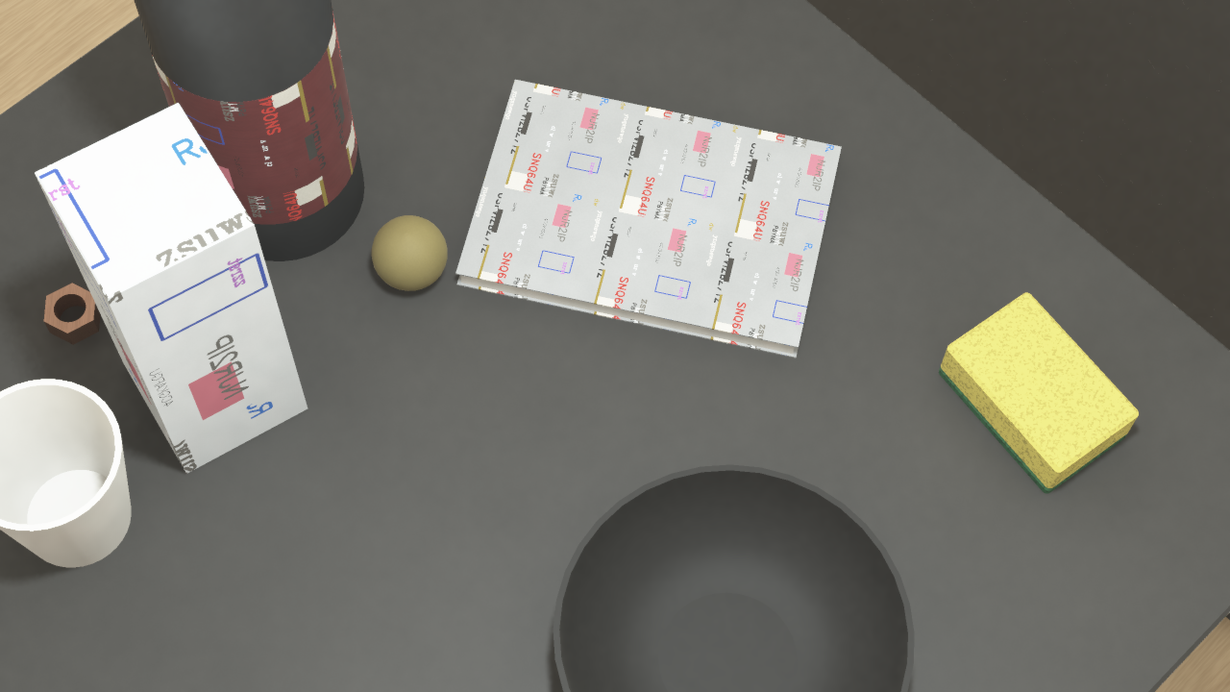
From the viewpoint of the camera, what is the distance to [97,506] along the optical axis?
3.064ft

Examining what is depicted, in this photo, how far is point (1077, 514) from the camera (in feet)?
3.35

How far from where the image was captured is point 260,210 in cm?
102.9

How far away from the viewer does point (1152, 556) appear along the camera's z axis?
1.01 metres

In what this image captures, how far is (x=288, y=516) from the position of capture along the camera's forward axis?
1013mm

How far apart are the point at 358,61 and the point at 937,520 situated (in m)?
0.41

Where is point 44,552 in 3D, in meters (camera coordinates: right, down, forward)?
(-0.274, 0.099, 0.966)

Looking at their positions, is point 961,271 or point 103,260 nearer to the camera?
point 103,260

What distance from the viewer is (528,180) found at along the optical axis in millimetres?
1086

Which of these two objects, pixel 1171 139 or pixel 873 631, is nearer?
pixel 873 631

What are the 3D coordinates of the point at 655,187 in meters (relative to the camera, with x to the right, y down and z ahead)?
(0.022, -0.085, 1.086)

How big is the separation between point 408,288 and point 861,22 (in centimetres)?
71.4

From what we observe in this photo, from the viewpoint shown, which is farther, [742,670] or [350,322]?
[350,322]

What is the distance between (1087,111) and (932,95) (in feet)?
0.58

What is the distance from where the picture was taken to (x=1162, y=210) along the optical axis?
4.928ft

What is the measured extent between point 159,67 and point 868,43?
0.84 m

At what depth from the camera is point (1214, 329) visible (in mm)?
1552
